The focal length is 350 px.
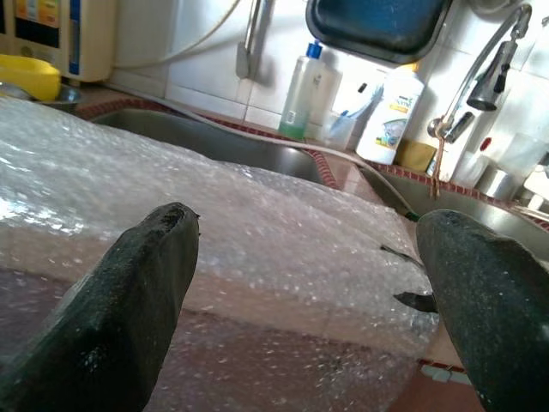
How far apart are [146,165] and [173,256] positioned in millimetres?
281

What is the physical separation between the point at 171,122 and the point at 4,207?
0.489 meters

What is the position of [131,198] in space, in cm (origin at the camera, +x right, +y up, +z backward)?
(-12.1, 0.1, -29.0)

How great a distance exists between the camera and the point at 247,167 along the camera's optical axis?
1.346 feet

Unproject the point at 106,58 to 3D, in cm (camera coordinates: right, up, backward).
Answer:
(-33.8, 28.3, -68.8)

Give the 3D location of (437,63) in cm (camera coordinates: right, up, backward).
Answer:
(35.7, 30.4, -76.3)

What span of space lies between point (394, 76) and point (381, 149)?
0.502ft

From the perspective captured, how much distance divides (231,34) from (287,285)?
63.7 centimetres

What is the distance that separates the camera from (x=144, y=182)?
1.020 feet

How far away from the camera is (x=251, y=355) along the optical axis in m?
0.327

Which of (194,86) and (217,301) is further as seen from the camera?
(194,86)

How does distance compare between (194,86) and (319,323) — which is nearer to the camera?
(319,323)

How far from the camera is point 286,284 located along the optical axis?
0.922 feet

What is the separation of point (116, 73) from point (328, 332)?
0.734 m

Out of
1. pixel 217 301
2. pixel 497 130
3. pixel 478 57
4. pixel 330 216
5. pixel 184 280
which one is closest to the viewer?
pixel 184 280

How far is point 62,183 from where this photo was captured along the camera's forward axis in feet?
0.932

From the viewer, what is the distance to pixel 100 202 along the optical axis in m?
0.279

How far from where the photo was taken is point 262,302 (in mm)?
288

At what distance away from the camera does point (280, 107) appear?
2.647ft

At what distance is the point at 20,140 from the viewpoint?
0.319 metres

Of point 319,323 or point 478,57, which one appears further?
point 478,57

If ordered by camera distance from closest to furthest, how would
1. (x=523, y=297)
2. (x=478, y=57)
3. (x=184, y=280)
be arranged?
1. (x=523, y=297)
2. (x=184, y=280)
3. (x=478, y=57)

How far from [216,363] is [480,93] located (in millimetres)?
588
